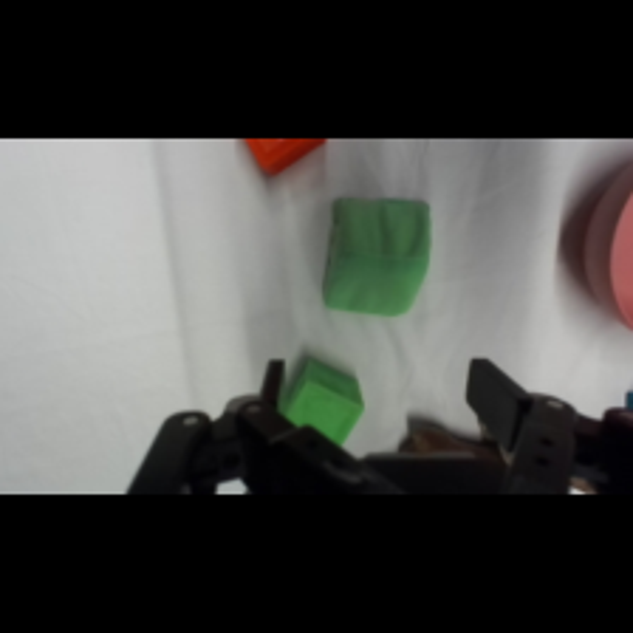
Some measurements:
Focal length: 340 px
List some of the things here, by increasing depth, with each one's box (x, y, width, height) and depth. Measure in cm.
pink bowl: [585, 164, 48, 164]; 24.6 cm
bright green block: [325, 198, 107, 118]; 26.8 cm
bright green block: [283, 359, 82, 87]; 28.9 cm
brown object: [398, 424, 105, 37]; 31.8 cm

